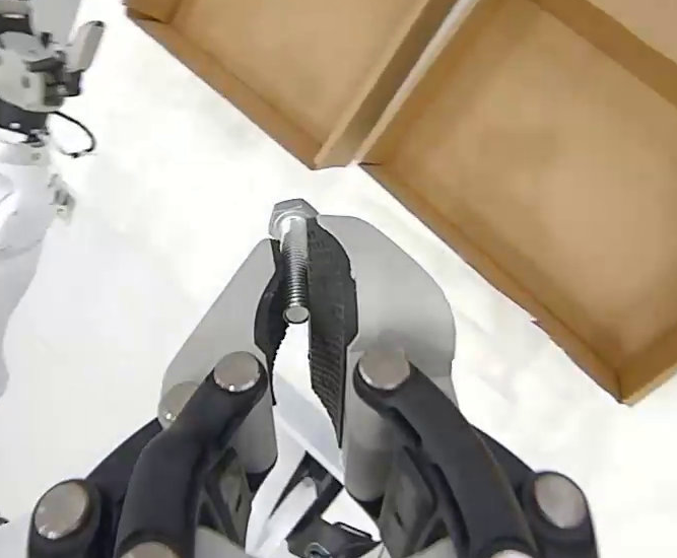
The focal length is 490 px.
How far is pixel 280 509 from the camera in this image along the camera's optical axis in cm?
60.4

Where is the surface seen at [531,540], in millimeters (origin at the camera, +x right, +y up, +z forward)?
(25, -35, 65)

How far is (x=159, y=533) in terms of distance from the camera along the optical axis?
0.06m

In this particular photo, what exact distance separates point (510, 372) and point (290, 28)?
439mm

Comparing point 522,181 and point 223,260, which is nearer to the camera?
point 522,181

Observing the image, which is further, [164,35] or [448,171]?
[164,35]

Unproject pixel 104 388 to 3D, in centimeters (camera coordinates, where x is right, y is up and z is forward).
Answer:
(-94.8, -43.5, 193.2)

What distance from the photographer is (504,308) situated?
0.49 meters

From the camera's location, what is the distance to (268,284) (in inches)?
4.41

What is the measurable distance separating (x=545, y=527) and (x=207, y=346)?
66 millimetres

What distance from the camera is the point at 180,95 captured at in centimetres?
60.7

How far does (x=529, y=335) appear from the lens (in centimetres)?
48.7

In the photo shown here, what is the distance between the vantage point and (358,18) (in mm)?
486

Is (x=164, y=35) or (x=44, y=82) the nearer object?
(x=44, y=82)

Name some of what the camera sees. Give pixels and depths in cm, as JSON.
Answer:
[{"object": "bolt", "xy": [295, 267], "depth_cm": 12.5}]

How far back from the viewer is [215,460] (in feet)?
0.26

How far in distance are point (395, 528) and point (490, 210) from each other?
42.3 cm

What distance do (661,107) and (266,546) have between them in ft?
2.07
